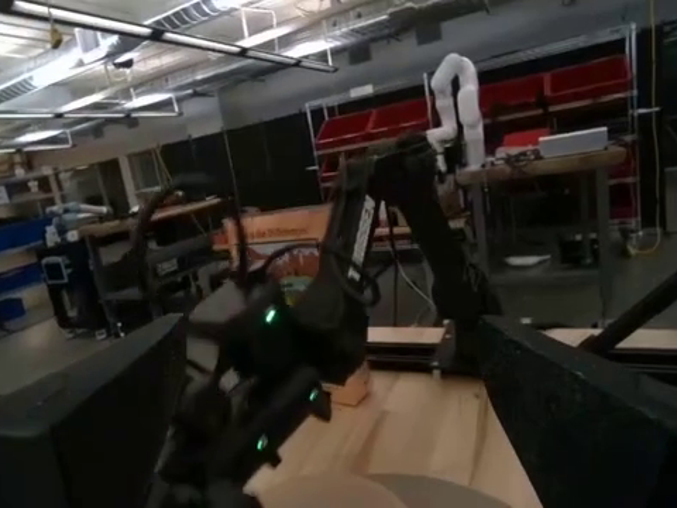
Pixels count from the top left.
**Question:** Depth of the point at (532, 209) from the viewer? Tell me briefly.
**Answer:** About 3.41 m.

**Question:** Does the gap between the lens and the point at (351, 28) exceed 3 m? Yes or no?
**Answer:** yes

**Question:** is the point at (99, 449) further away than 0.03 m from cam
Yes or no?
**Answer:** yes

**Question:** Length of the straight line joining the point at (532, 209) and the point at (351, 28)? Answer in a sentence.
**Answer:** It comes to 2.84 m.

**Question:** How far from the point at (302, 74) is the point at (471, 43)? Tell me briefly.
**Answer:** Around 1.86 m, point to point.

